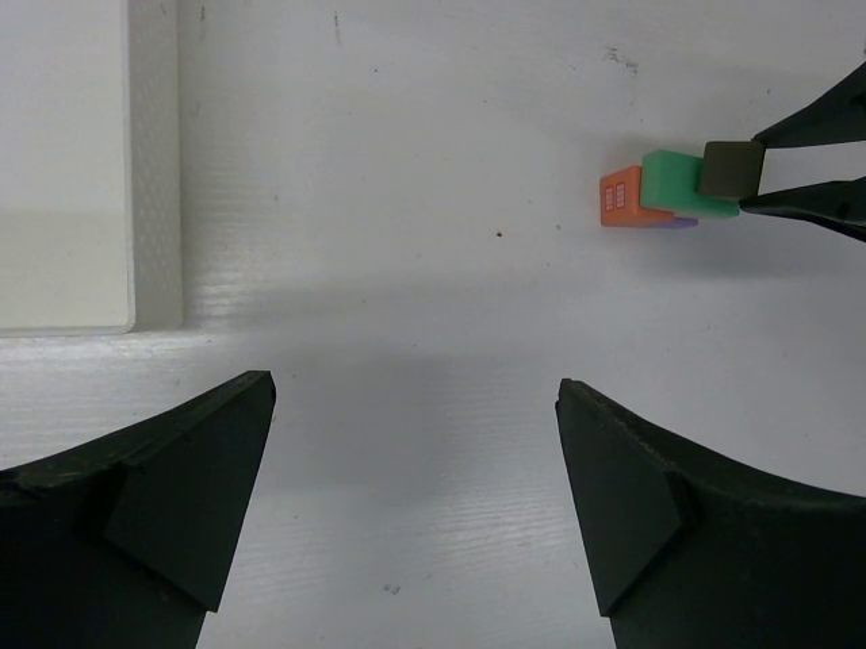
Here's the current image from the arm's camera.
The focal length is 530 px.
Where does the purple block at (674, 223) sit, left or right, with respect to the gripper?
Right
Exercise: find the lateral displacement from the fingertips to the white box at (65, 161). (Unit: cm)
15.7 cm left
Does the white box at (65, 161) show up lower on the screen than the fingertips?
No
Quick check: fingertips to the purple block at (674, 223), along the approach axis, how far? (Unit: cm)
17.5 cm
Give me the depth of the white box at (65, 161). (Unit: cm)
23.2 cm
